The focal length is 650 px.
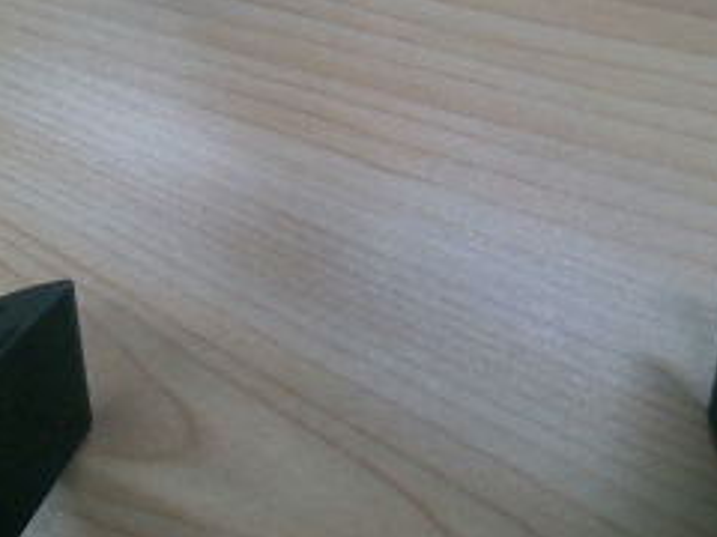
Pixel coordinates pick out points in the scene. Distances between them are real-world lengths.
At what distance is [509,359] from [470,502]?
0.113 ft

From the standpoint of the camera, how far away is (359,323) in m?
0.160

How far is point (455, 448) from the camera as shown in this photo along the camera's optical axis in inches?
5.74

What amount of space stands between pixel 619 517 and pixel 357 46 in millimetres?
148

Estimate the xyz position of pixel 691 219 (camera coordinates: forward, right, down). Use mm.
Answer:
(174, 88, -13)

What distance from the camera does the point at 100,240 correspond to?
169 millimetres

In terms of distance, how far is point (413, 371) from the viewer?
15.4 centimetres

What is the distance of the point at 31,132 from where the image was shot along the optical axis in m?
0.186

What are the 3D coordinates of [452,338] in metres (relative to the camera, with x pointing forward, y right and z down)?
(0.158, 0.022, 0.017)

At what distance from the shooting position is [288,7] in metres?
0.210

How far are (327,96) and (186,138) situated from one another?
0.043 m

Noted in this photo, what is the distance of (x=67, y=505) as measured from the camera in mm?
139

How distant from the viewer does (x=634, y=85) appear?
0.195 meters

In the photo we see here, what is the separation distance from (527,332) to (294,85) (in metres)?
0.100

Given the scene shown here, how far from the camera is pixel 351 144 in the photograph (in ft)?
0.605

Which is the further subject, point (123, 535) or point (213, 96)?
point (213, 96)

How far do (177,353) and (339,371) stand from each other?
39 millimetres

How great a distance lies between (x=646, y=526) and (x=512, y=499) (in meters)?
0.028

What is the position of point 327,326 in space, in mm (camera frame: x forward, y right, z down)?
(159, -8, 14)
